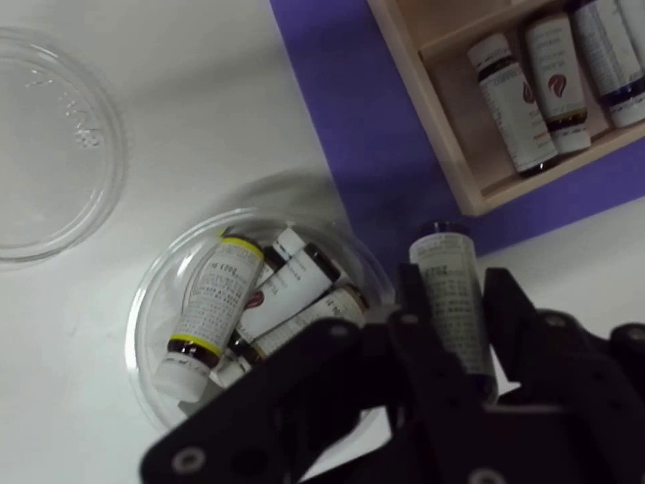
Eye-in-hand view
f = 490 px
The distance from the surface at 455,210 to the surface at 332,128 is 8.7 cm.
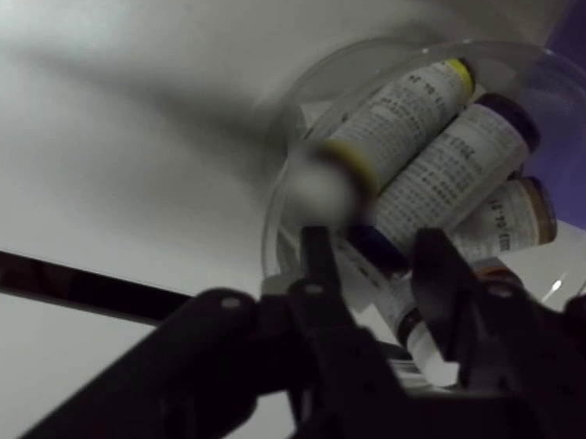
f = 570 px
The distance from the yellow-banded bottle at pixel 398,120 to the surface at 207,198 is 9.1 cm.
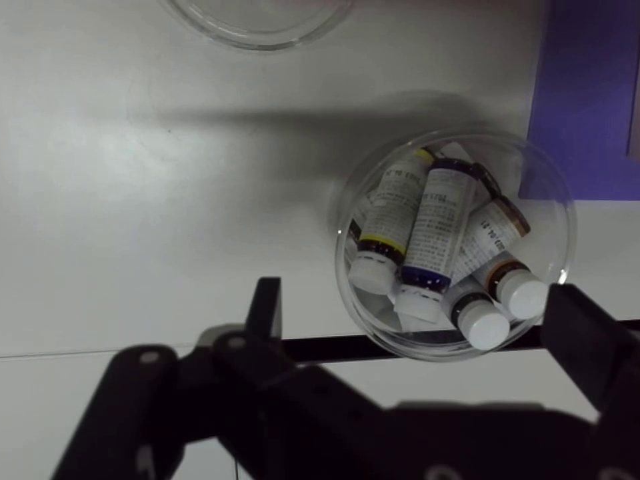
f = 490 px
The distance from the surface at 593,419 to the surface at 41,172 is 40.8 cm.
